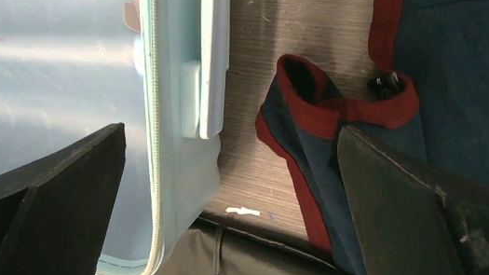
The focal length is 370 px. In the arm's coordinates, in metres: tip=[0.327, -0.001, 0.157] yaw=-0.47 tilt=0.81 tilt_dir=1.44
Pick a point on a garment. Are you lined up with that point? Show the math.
Garment: at (448, 26)
Spot straight below the gripper: (278, 101)
Gap right in the image ≈ 0.099 m
Gap up in the image ≈ 0.047 m
Image right, in the arm's axes = (cos(yaw), sin(yaw)) = (cos(-0.47), sin(-0.47)) = (0.892, -0.453)
Image up, in the arm's axes = (-sin(yaw), cos(yaw)) = (0.453, 0.892)
Move = gap right × image right + gap up × image up = 0.099 × (0.892, -0.453) + 0.047 × (0.453, 0.892) = (0.110, -0.003) m
Goal = tip + move = (0.327, -0.001) + (0.110, -0.003) = (0.437, -0.004) m
Distance to move = √(0.110² + (-0.003)²) = 0.110 m
Lined up (within 0.02 m)? 0.110 ≥ 0.02, so no
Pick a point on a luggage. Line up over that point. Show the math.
Luggage: at (45, 63)
Spot straight below the gripper: (278, 101)
Gap right in the image ≈ -0.239 m
Gap up in the image ≈ 0.020 m
Image right, in the arm's axes = (cos(yaw), sin(yaw)) = (cos(-0.47), sin(-0.47)) = (0.892, -0.453)
Image up, in the arm's axes = (-sin(yaw), cos(yaw)) = (0.453, 0.892)
Move = gap right × image right + gap up × image up = -0.239 × (0.892, -0.453) + 0.020 × (0.453, 0.892) = (-0.204, 0.126) m
Goal = tip + move = (0.327, -0.001) + (-0.204, 0.126) = (0.123, 0.125) m
Distance to move = √((-0.204)² + 0.126²) = 0.240 m
Already lined up (within 0.02 m)? 0.240 ≥ 0.02, so no
